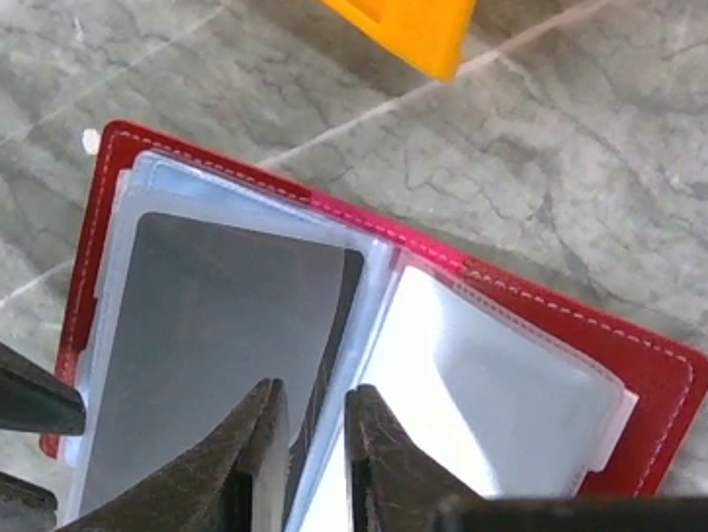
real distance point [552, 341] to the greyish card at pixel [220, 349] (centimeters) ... 8
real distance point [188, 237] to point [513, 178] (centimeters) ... 7
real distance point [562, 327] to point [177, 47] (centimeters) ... 12
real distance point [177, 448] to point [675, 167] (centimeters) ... 13
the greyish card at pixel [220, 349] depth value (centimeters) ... 18
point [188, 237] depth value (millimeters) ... 168
